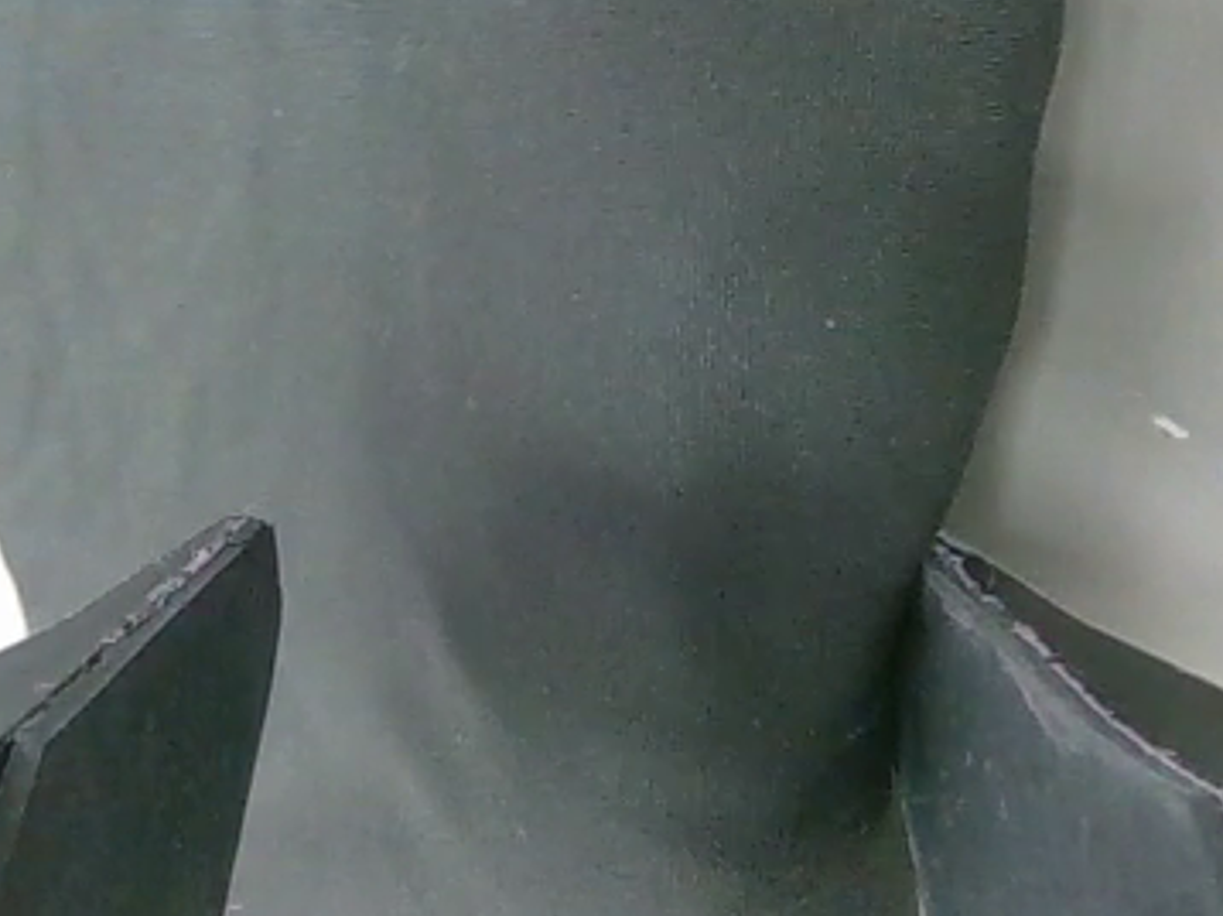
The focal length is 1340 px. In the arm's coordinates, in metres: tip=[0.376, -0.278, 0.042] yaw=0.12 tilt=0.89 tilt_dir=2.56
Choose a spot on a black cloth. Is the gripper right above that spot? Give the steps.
Black cloth: pixel (452, 59)
Spot straight below the gripper: (572, 543)
Offset right in the image: about -0.020 m
Offset up in the image: about 0.051 m
Image right, in the arm's axes = (cos(yaw), sin(yaw)) = (cos(0.12), sin(0.12)) = (0.993, 0.120)
Image up, in the arm's axes = (-sin(yaw), cos(yaw)) = (-0.120, 0.993)
Move = offset right * image right + offset up * image up = -0.020 * (0.993, 0.120) + 0.051 * (-0.120, 0.993) = (-0.026, 0.048) m
New position = tip + move = (0.376, -0.278) + (-0.026, 0.048) = (0.350, -0.230) m
Distance to move = sqrt((-0.026)^2 + 0.048^2) = 0.055 m
Lined up (within 0.02 m)? 0.055 >= 0.02, so no
